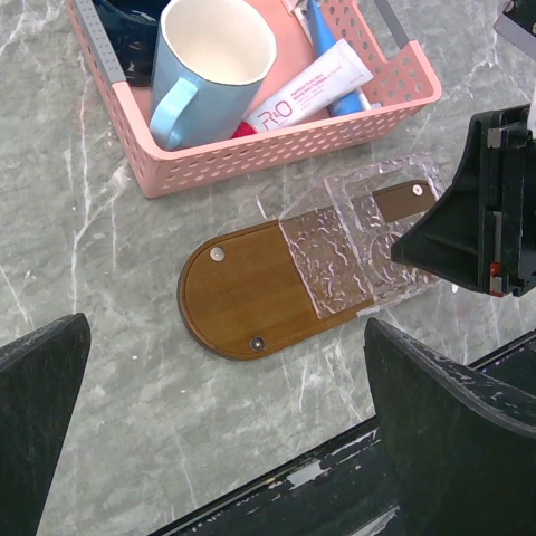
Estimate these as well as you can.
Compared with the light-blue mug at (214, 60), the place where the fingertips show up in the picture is lower.
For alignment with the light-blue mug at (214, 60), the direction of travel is left.
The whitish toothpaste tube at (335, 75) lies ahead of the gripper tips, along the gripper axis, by 13.9 inches.
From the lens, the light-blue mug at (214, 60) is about 13.1 inches away.
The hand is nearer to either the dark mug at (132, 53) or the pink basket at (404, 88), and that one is the dark mug.
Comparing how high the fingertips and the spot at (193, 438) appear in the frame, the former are higher.
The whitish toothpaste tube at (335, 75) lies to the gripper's right.
